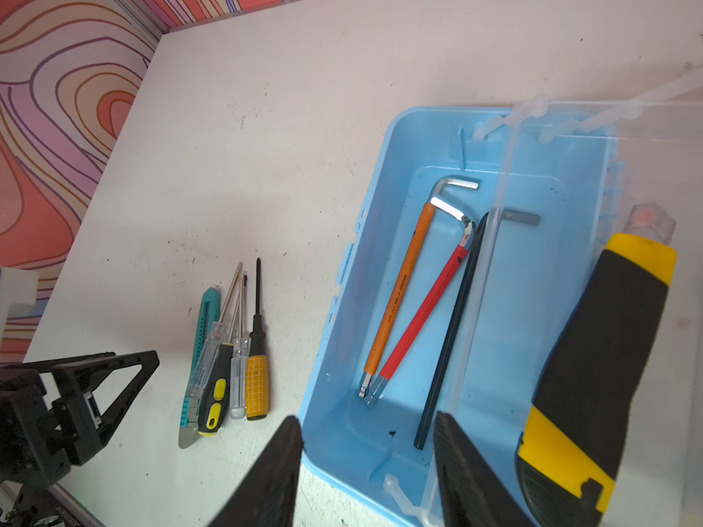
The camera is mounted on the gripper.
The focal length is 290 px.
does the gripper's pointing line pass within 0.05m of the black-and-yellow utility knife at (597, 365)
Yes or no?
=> no
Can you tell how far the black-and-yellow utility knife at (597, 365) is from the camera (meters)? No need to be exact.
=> 0.14
